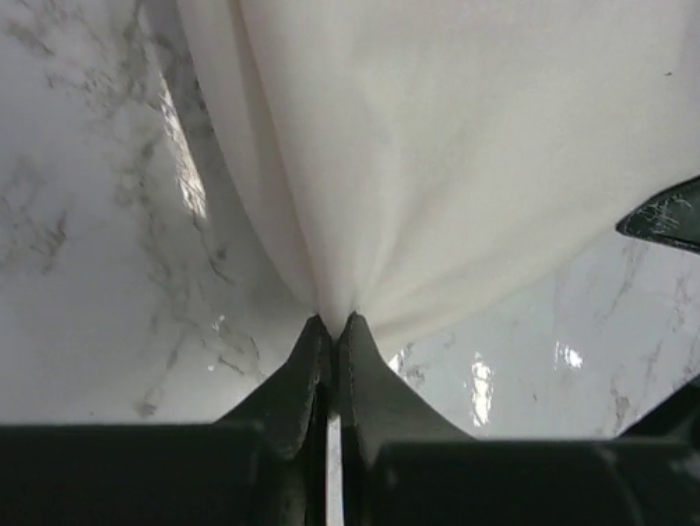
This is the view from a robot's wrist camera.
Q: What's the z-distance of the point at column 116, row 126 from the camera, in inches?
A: It's 4.8 inches away.
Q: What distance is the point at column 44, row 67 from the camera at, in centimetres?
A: It's 10.9 centimetres away.
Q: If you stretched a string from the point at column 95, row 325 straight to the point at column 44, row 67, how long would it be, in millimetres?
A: Looks like 60 millimetres.
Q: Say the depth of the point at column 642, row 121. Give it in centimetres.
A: The camera is 20.6 centimetres from the point at column 642, row 121.
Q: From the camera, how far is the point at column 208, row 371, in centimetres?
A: Around 15.5 centimetres.
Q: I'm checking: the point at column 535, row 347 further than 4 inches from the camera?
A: Yes
